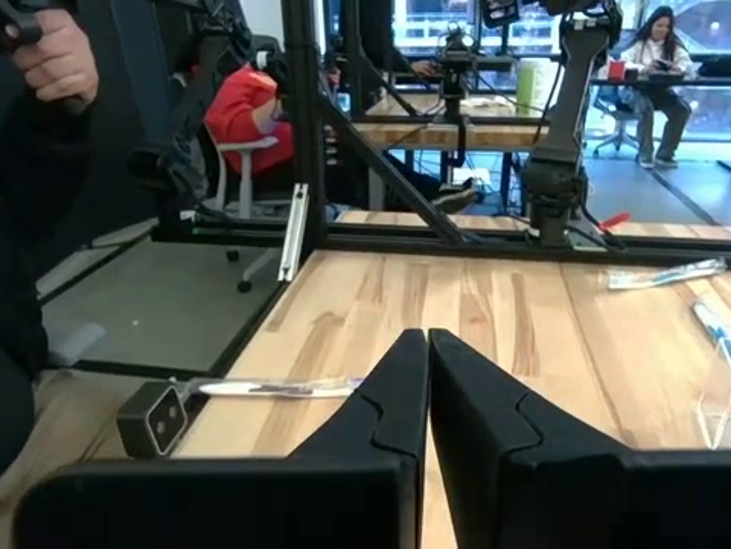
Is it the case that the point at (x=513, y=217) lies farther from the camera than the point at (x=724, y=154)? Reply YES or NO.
NO.
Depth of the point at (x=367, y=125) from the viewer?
Approx. 1.73m.
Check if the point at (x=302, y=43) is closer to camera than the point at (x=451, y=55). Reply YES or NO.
YES.
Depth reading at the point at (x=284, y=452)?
Approx. 0.41m.
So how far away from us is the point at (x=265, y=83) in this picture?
Approx. 1.99m.
